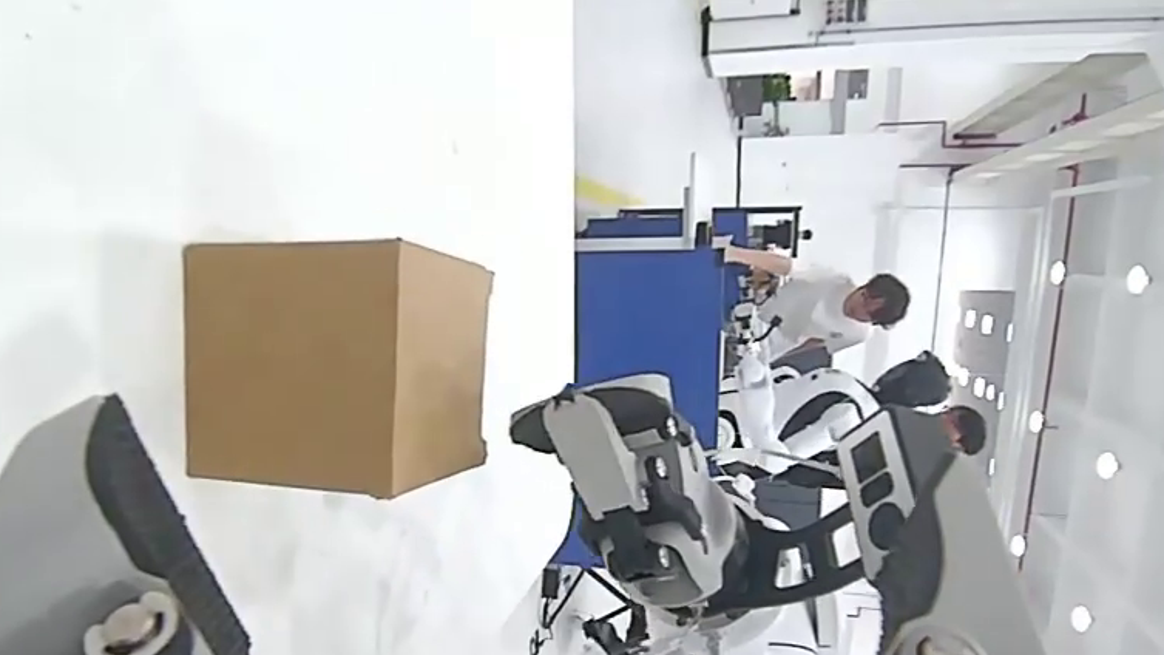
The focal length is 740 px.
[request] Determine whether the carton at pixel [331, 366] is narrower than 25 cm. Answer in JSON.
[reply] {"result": true}
